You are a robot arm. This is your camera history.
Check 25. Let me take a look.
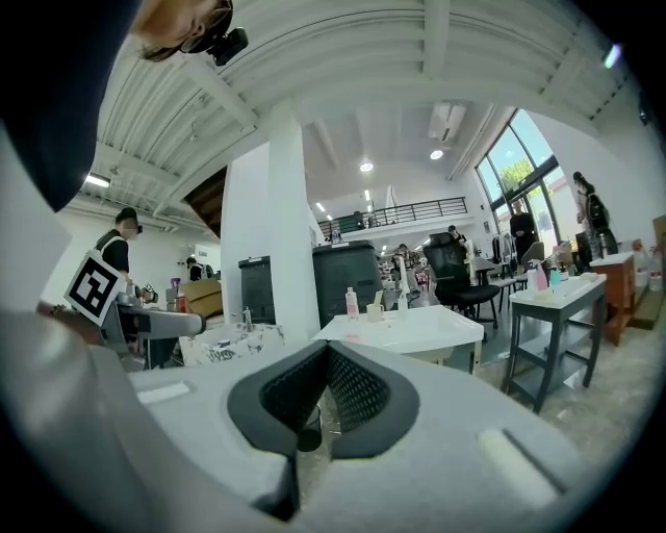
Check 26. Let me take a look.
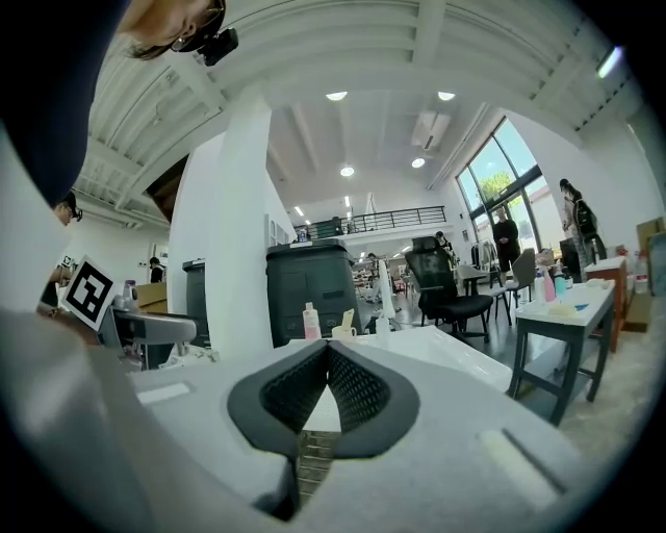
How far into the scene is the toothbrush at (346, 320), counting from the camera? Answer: 57cm.
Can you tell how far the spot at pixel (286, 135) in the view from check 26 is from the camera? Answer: 437cm.
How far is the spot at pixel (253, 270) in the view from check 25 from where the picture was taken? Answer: 131cm.
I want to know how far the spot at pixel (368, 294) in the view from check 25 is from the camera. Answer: 113cm.
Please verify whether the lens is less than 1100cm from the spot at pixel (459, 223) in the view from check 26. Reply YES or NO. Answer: YES.
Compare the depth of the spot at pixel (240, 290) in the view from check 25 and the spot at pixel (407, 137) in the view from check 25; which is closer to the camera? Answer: The spot at pixel (240, 290) in the view from check 25.
